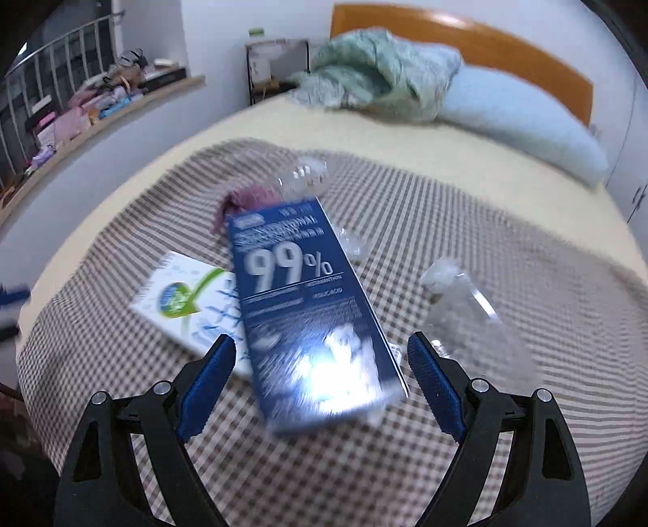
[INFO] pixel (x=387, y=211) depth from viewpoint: 37.3 cm
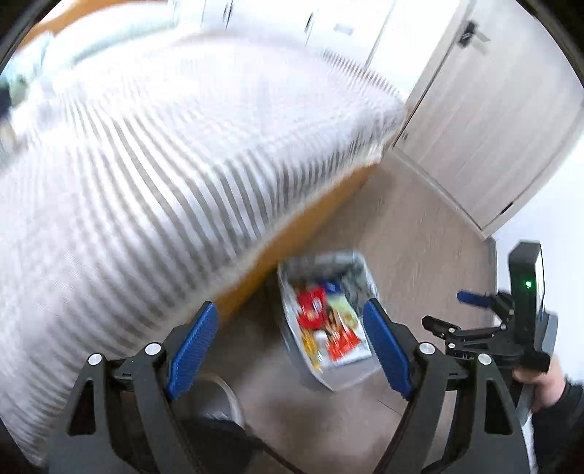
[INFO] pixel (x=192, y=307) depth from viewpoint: 18.9 cm
